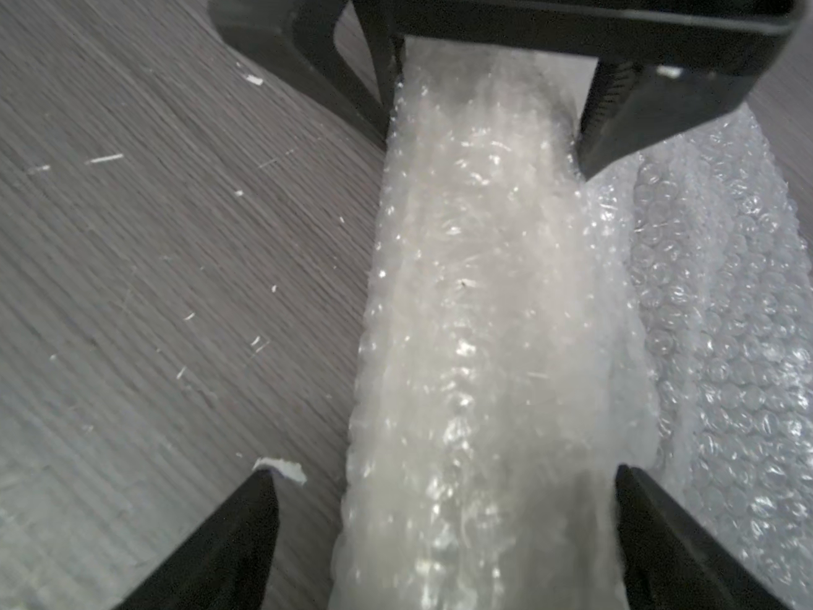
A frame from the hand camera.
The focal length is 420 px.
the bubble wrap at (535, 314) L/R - Right
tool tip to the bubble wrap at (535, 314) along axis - 3.0 centimeters
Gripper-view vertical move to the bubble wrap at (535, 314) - Up
